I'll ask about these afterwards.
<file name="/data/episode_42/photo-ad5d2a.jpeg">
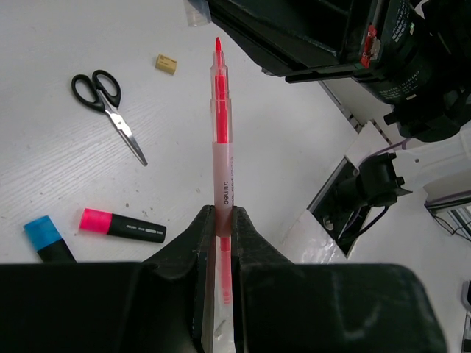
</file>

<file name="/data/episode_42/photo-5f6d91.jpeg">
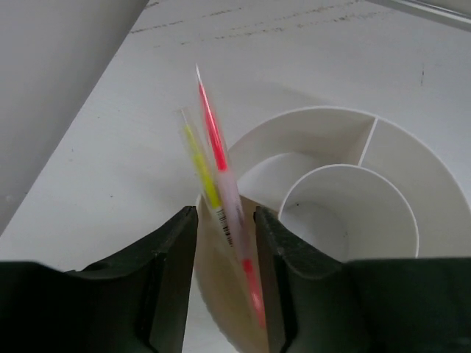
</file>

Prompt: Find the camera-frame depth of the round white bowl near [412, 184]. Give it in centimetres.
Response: 16.8

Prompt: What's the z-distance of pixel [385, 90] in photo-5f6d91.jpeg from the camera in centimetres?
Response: 27.1

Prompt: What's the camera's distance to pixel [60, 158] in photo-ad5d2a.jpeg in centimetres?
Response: 36.1

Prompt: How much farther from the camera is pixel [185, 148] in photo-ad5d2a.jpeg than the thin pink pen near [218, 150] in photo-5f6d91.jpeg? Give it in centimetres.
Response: 31.6

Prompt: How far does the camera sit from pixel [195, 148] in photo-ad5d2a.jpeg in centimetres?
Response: 46.9

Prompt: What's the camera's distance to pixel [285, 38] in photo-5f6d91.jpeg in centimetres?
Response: 29.2

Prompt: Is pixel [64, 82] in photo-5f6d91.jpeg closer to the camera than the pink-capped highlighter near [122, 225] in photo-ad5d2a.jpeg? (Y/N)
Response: Y.

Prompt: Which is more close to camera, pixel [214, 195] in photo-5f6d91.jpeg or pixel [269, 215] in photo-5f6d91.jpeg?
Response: pixel [269, 215] in photo-5f6d91.jpeg

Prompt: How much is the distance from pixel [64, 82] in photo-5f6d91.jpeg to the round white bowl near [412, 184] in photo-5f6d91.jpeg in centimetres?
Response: 32.5

